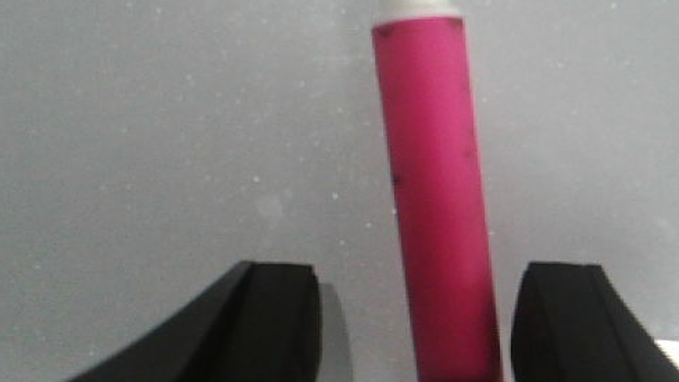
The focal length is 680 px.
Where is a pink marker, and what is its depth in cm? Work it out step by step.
Position in the image: (420, 31)
Endpoints: (405, 261), (487, 251)
Apparent span = √((487 − 405)² + (261 − 251)²) = 83 px
Actual span ≈ 1.3 cm
Depth = focal length × actual span ÷ apparent span = 680 × 1.3 ÷ 83 = 10.7 cm
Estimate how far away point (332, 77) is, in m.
0.119
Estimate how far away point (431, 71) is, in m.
0.102
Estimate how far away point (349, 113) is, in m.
0.120
